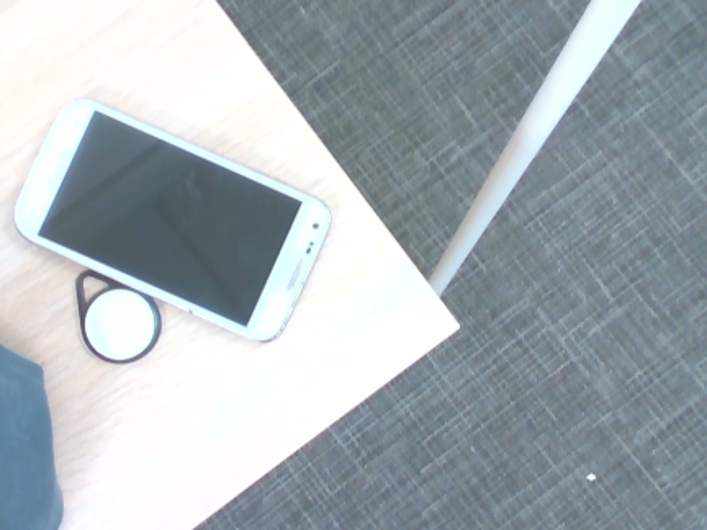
estimated depth of the white phone near <172, 216> (centimeters): 42.9
closest between pixel <660, 175> and the stand leg near <568, 74>: stand leg near <568, 74>
camera-to-round tag near <120, 324> distance (centimeters): 43.0
pixel <249, 15> depth value (centimeters): 126.7
closer one (pixel <246, 362>, pixel <274, 499>): pixel <246, 362>
pixel <694, 341> depth estimate (centimeters): 123.3
